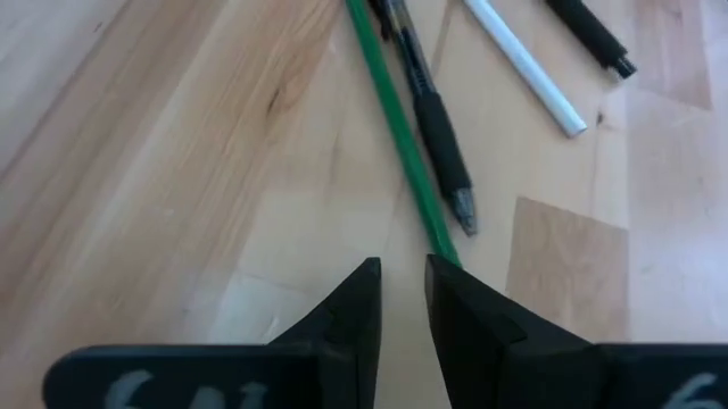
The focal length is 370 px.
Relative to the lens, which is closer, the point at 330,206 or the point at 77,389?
the point at 77,389

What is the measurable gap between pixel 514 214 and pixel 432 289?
59mm

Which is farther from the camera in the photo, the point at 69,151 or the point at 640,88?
the point at 640,88

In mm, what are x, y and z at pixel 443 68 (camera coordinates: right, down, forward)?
(32, -59, 156)

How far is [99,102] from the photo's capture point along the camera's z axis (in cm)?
12.6

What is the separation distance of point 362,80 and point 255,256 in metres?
0.081

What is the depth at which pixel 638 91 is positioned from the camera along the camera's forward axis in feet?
0.559

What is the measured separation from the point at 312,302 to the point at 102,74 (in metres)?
0.111

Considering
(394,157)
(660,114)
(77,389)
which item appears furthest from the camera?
(660,114)

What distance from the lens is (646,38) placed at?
0.185 meters

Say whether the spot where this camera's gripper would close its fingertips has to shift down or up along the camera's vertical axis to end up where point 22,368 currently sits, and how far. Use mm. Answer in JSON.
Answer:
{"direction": "down", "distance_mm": 23}

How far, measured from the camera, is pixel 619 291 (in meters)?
0.132

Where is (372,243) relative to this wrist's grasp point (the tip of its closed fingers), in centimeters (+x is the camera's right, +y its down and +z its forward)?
(-0.8, -0.7, 1.5)

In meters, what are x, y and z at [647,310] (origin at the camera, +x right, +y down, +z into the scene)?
(0.101, 0.037, 0.132)

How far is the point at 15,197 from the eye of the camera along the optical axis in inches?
4.39

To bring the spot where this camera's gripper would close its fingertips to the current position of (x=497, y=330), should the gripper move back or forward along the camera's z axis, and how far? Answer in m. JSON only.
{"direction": "back", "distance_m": 0.047}

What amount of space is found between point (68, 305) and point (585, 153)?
0.189m

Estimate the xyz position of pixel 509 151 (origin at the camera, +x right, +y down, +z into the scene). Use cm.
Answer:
(5.6, -2.3, 14.6)

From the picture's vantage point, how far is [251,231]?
0.391 feet

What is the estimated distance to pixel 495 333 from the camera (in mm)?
61

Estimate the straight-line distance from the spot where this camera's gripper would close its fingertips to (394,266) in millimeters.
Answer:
13

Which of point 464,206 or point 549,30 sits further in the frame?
point 549,30

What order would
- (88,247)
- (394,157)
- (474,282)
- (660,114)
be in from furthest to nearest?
(660,114), (394,157), (88,247), (474,282)

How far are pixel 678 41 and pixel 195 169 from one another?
0.239 m

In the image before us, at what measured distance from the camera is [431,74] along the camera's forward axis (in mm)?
154

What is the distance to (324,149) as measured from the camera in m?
0.134

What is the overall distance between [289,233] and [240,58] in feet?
0.241
